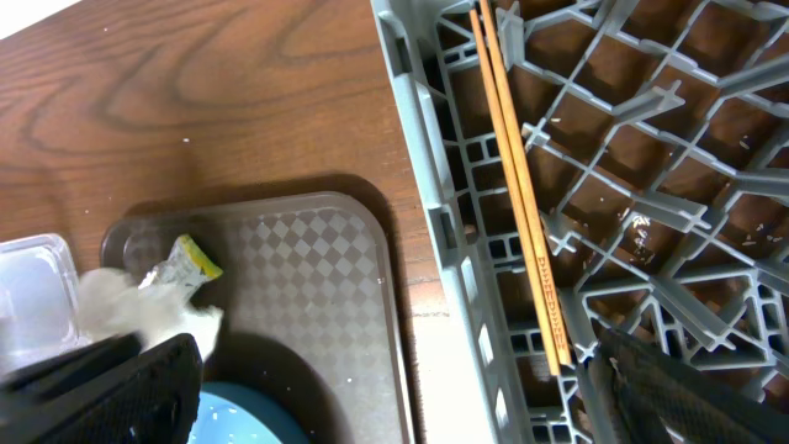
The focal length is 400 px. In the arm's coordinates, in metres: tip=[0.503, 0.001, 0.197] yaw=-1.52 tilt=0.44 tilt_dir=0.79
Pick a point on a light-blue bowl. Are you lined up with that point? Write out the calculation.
Light-blue bowl: at (261, 419)
Going straight down, the gripper lands at: (458, 267)
Error right in the image ≈ -0.158 m
Error up in the image ≈ -0.145 m
Image right, in the arm's axes = (cos(yaw), sin(yaw)) = (cos(-1.52), sin(-1.52)) = (0.051, -0.999)
Image up, in the arm's axes = (-sin(yaw), cos(yaw)) = (0.999, 0.051)
Move = error right × image right + error up × image up = -0.158 × (0.051, -0.999) + (-0.145) × (0.999, 0.051) = (-0.153, 0.150) m
Goal = tip + move = (0.503, 0.001) + (-0.153, 0.150) = (0.350, 0.151) m
Length of the move = √((-0.153)² + 0.150²) = 0.214 m
Lined up (within 0.02 m)? 0.214 ≥ 0.02, so no
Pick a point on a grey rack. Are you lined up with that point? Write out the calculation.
Grey rack: at (703, 334)
Going straight down, the gripper lands at: (458, 267)
Error right in the image ≈ 0.109 m
Error up in the image ≈ -0.026 m
Image right, in the arm's axes = (cos(yaw), sin(yaw)) = (cos(-1.52), sin(-1.52)) = (0.051, -0.999)
Image up, in the arm's axes = (-sin(yaw), cos(yaw)) = (0.999, 0.051)
Move = error right × image right + error up × image up = 0.109 × (0.051, -0.999) + (-0.026) × (0.999, 0.051) = (-0.020, -0.110) m
Goal = tip + move = (0.503, 0.001) + (-0.020, -0.110) = (0.483, -0.109) m
Length of the move = √((-0.020)² + (-0.110)²) = 0.112 m
Lined up (within 0.02 m)? 0.112 ≥ 0.02, so no
